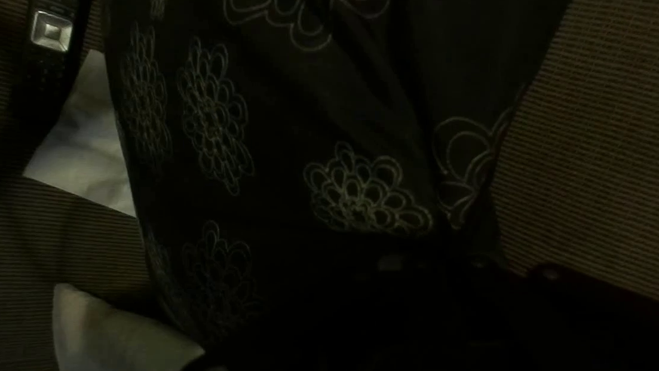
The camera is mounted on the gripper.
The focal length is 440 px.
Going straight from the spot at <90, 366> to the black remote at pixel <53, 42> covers three hundred sixty-six millimetres.
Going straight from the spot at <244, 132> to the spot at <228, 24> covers forty-four millimetres.
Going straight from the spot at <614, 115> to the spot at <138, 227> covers five hundred sixty-five millimetres.
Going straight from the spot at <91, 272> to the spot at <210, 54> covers five hundred seven millimetres.
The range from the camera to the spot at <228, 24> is one hundred seventy-eight millimetres.
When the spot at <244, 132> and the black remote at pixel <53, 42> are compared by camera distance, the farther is the black remote at pixel <53, 42>.
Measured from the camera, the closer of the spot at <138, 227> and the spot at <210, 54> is the spot at <210, 54>.
